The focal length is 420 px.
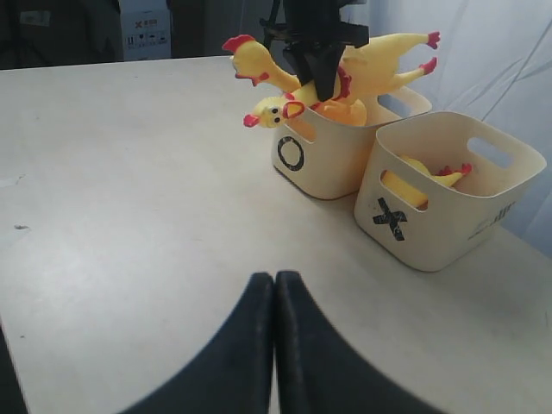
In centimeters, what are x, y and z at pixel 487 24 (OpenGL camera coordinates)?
(39.2, 30.2, -78.9)

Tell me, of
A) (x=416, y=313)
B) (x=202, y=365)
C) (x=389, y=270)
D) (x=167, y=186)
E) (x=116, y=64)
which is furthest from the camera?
(x=116, y=64)

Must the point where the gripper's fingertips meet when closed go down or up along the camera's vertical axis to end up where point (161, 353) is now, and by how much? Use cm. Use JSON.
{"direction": "down", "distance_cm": 13.0}

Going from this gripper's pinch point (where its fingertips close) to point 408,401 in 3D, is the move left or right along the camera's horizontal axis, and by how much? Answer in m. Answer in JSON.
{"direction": "right", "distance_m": 0.017}

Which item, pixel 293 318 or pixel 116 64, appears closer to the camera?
pixel 293 318

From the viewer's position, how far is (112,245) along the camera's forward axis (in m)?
0.53

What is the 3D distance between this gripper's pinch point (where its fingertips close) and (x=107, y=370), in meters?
0.35

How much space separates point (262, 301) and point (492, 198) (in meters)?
0.48

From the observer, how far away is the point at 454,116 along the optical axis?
0.70 meters

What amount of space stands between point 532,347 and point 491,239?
197mm

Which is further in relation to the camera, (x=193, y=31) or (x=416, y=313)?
(x=193, y=31)

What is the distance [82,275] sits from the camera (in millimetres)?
485

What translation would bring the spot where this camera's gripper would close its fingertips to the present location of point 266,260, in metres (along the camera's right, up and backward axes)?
(-0.013, -0.059, -0.431)

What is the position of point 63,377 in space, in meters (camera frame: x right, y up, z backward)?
(-0.192, -0.172, -0.391)

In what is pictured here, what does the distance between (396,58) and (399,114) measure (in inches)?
9.13

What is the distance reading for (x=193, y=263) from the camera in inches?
20.74

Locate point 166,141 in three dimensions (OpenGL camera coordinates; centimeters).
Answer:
(-19.0, 8.3, -74.3)

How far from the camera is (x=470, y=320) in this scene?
0.53 metres

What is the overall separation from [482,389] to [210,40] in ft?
6.11

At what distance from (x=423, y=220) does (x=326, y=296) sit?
0.510 feet

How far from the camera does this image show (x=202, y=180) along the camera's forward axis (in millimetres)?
668

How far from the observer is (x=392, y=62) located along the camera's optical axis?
58.1cm

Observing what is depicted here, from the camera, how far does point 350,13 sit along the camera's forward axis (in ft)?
3.67

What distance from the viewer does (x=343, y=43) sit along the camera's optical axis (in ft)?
1.63

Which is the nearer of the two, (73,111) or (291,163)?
(291,163)

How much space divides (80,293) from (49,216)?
13.8cm

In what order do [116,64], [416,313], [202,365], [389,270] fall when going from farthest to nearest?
1. [116,64]
2. [389,270]
3. [416,313]
4. [202,365]
